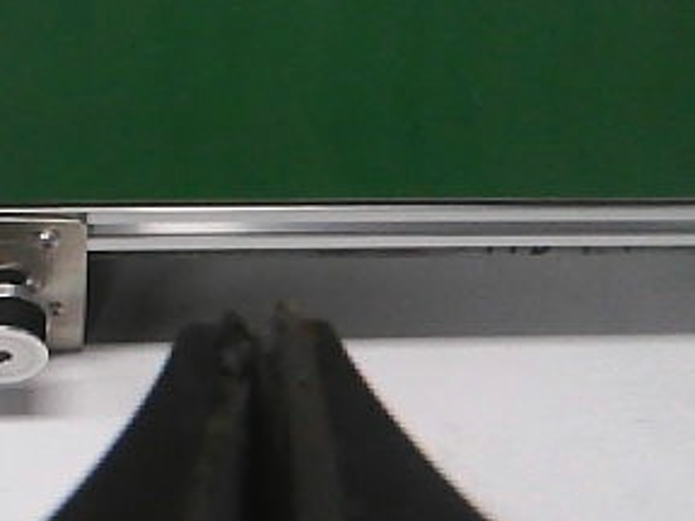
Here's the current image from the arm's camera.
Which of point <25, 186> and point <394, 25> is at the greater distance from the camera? point <394, 25>
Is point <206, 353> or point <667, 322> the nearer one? point <206, 353>
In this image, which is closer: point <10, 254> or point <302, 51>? point <10, 254>
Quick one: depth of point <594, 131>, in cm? 41.0 cm
